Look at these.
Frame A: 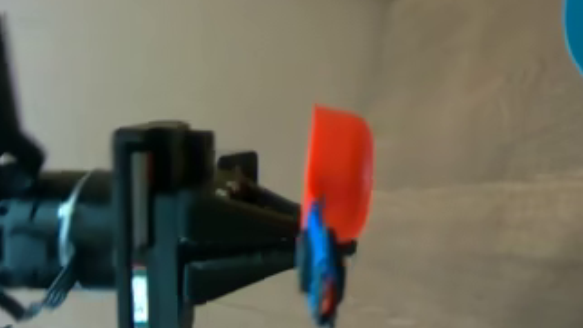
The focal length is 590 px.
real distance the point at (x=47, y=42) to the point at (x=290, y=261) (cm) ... 74
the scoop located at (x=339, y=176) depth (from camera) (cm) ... 24
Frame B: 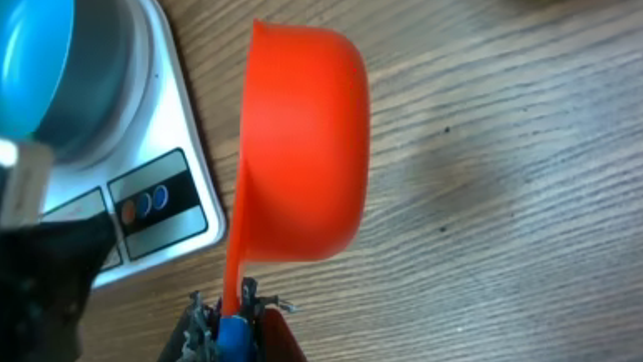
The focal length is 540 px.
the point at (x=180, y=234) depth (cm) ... 34
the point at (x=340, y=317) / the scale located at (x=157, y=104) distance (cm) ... 17
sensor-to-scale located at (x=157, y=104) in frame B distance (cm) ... 34
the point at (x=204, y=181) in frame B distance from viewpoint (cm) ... 33
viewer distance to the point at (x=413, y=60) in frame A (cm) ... 86
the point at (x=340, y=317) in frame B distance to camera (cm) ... 31
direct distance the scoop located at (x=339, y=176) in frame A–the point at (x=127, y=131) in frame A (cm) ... 9
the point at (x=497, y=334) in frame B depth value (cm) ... 28
